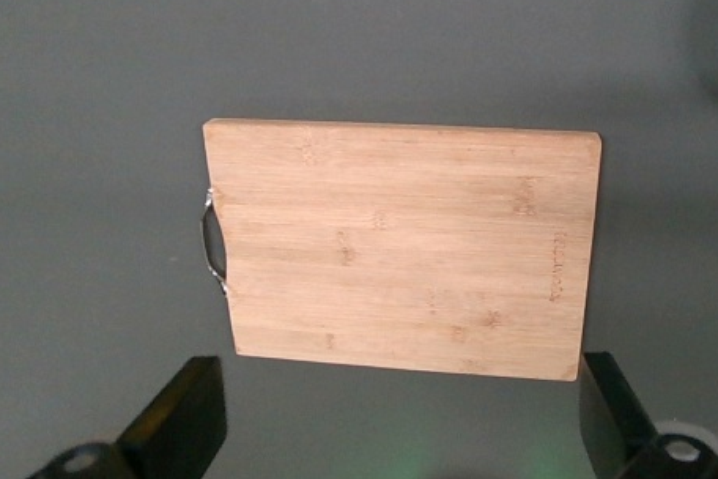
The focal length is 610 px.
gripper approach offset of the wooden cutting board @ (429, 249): 14 inches
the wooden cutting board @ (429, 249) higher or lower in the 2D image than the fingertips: higher
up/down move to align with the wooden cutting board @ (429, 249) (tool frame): 2 inches down
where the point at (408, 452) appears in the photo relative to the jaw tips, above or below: below
